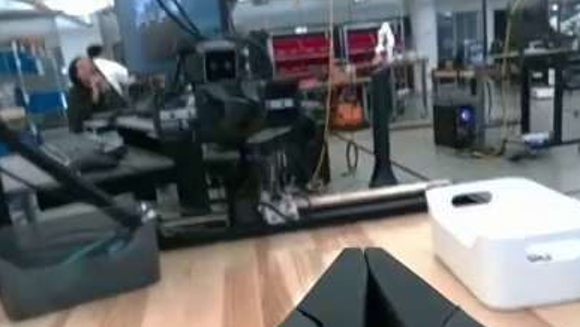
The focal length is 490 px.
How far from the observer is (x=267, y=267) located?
2.112ft

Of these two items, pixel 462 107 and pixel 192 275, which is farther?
pixel 462 107

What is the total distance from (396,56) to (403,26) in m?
0.303

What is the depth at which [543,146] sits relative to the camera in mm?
4506

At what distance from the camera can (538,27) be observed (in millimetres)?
4557

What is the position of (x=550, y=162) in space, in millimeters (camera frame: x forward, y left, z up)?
(4121, -2274, 5)

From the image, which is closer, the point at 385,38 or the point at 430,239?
the point at 430,239

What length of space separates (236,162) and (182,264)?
0.166 m

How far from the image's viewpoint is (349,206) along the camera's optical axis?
0.822 metres

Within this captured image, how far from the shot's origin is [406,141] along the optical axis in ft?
16.855

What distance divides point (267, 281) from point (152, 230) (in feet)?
0.532

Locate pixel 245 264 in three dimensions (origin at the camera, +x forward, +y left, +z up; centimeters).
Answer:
(65.9, 6.0, -13.8)

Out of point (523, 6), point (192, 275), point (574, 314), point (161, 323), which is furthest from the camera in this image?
point (523, 6)

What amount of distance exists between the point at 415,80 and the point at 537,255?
15.733 feet

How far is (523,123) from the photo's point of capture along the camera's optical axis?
4666mm

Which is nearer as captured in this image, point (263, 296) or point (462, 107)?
point (263, 296)

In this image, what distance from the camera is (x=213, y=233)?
761mm

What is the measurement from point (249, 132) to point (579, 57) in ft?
16.698

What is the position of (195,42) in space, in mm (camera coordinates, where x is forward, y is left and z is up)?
(652, 123, 157)

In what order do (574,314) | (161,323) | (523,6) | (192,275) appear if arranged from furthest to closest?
(523,6) → (192,275) → (161,323) → (574,314)

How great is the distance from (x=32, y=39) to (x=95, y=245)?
399.0 cm

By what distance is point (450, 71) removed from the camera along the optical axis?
16.247 ft

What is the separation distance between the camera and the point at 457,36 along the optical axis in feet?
16.312
